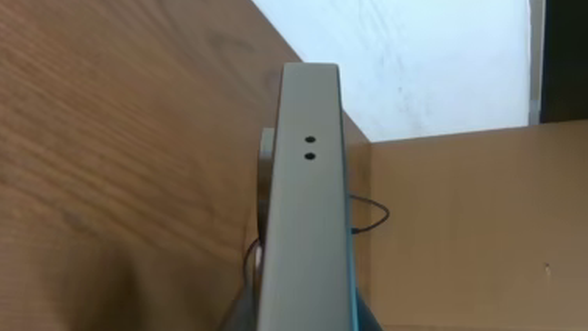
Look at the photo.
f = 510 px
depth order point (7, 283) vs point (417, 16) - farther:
point (417, 16)
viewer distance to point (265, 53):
73.1cm
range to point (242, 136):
65.0cm
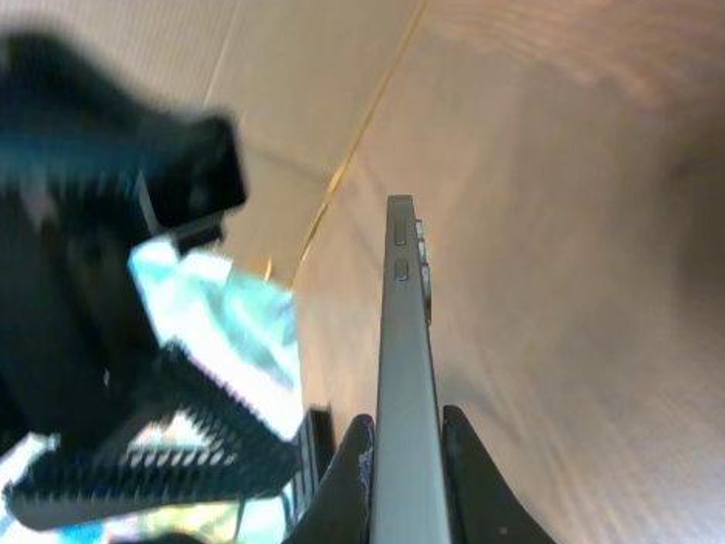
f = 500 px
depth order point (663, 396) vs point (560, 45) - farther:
point (560, 45)
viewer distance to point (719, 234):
19.8cm
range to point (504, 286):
32.1cm
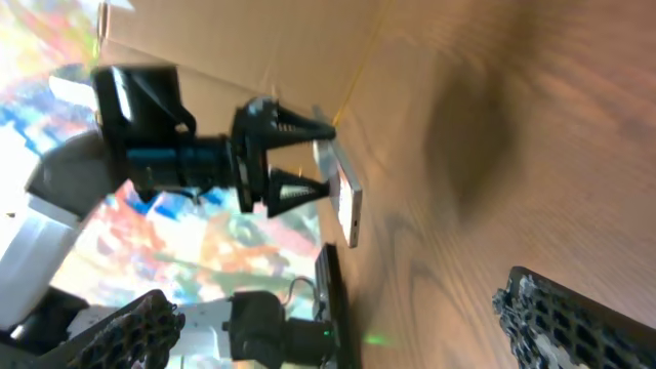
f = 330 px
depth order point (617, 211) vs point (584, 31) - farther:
point (584, 31)
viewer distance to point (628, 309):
17.7cm
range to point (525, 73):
29.8cm
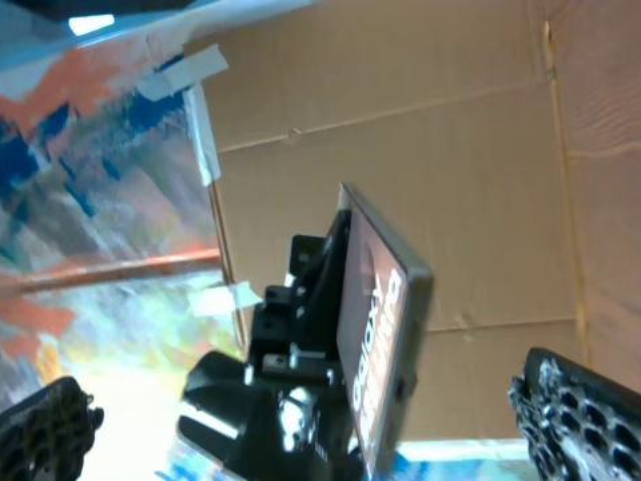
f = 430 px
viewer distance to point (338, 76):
74.6cm
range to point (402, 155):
74.3cm
